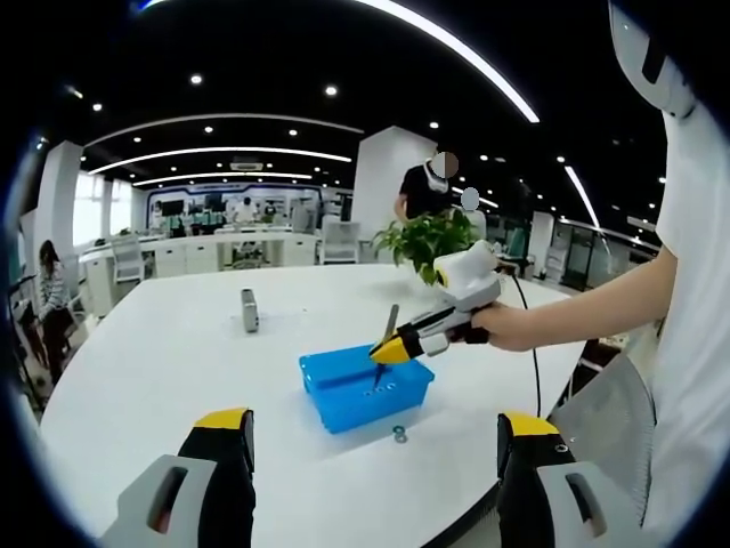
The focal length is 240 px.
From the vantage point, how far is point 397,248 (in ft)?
2.77

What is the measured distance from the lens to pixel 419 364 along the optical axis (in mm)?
351

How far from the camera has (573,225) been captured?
408.2 cm

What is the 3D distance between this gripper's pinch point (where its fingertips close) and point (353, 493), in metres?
0.16

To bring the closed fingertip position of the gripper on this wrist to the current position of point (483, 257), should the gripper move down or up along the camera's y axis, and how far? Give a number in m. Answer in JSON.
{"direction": "up", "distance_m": 0.104}

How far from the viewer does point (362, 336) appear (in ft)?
1.75

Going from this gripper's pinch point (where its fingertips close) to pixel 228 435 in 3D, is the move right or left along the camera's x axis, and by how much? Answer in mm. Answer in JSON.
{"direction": "left", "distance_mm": 62}

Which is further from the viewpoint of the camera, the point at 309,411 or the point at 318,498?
the point at 309,411

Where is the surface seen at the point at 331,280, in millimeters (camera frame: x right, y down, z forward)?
(-192, -68, 961)

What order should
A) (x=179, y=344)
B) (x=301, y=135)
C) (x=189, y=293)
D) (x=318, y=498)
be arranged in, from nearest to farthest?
(x=318, y=498)
(x=179, y=344)
(x=189, y=293)
(x=301, y=135)

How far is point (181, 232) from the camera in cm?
367.4

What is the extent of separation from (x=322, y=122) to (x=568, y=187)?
4571 millimetres

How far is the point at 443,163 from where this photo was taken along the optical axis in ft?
4.88

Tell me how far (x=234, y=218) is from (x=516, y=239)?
527.7 cm

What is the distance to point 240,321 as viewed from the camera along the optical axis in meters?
0.52

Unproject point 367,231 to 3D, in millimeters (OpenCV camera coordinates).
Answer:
(-162, -971, 3459)

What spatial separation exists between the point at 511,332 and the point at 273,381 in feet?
1.15

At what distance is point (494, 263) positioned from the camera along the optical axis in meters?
0.26

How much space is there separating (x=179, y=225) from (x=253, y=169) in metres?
2.09

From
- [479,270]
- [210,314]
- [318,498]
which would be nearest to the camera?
[318,498]

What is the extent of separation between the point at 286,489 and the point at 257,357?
270 mm

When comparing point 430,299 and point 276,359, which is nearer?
point 276,359

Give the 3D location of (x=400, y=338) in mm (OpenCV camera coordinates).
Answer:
(27, 51, 292)

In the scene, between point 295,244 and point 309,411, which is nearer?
point 309,411

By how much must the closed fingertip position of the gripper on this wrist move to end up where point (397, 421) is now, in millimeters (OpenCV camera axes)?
(22, 112, 182)

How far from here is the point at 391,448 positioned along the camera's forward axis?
25.1 cm

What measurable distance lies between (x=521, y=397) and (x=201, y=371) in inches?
22.17
